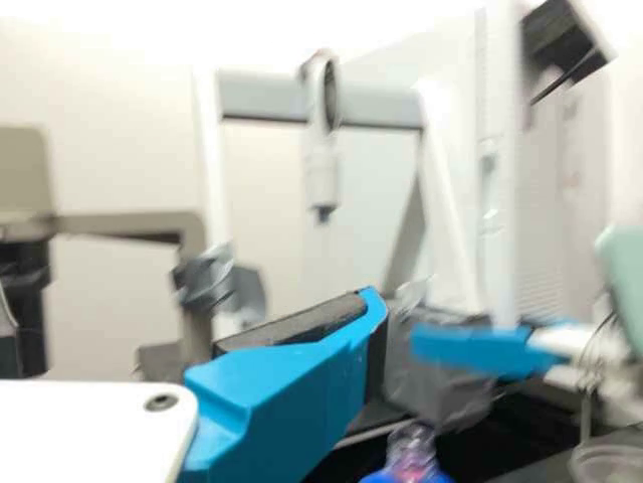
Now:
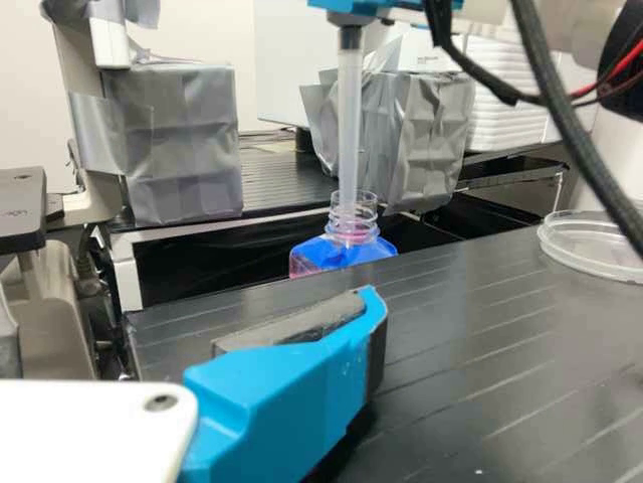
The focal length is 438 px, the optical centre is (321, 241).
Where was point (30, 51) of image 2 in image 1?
[111, 267]
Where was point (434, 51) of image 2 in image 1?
[457, 297]
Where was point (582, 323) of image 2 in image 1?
out of view
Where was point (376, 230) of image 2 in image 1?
[433, 467]
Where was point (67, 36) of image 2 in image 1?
[194, 323]
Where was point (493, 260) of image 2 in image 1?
out of view
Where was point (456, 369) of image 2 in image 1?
out of view
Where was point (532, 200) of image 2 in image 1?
[564, 393]
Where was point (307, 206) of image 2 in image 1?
[364, 429]
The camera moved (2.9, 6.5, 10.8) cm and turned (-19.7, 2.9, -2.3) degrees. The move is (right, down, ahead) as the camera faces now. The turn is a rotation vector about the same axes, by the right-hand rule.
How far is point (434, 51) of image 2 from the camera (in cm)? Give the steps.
Match in image 1: (457, 297)
Lens distortion: small
Without the rotation = (457, 297) rotated by (19.7, -2.9, 2.3) degrees = (435, 150)
Disparity in y = 150 - 51 = 99 px
Pixels from centre = 150 - 241 = -91 px
Depth = (focal length · move down - pixels from centre · move ahead) / disparity = (438 · 6.5 - (-91) · 10.8) / 99 = (2847 - (-982.8)) / 99 = 3829.8 / 99 = 38.7 cm
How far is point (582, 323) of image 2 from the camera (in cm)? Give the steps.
Match in image 1: out of view, so can't triangulate
Depth by eye ≈ 22.5 cm
